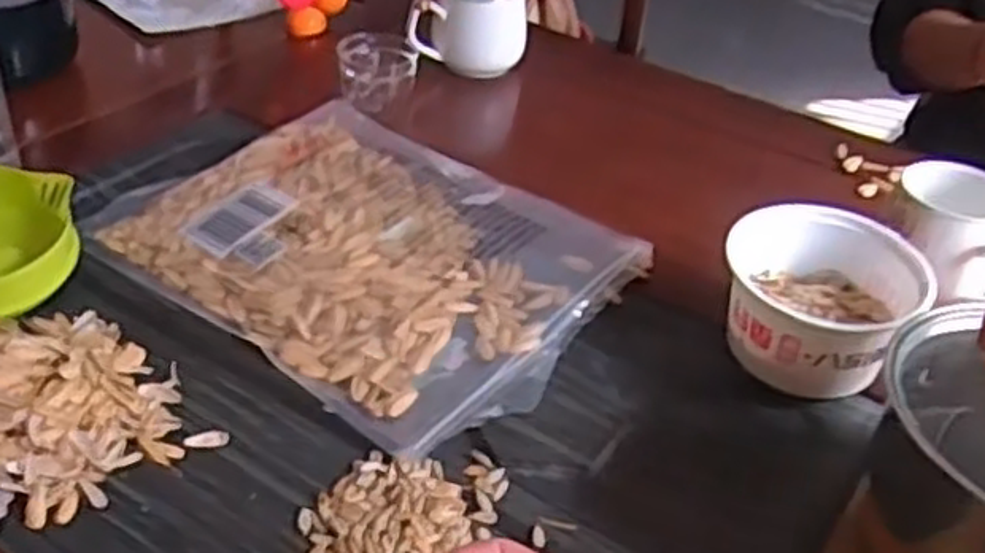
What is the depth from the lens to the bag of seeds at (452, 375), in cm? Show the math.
Edge pixels: (81, 223), (652, 259)
Physical span parallel to the image plane ~ 37.5 cm
Apparent span = sqrt((652 - 81)**2 + (259 - 223)**2) = 572 px
Focal length ~ 1030 px
Distance = focal length * physical span / apparent span = 1030 * 37.5 / 572 = 67.5 cm
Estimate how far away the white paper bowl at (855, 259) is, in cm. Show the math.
Edge pixels: (728, 297), (937, 297)
Physical span parallel to the image plane ~ 12.4 cm
Apparent span = 937 - 728 = 209 px
Distance = focal length * physical span / apparent span = 1030 * 12.4 / 209 = 61.1 cm
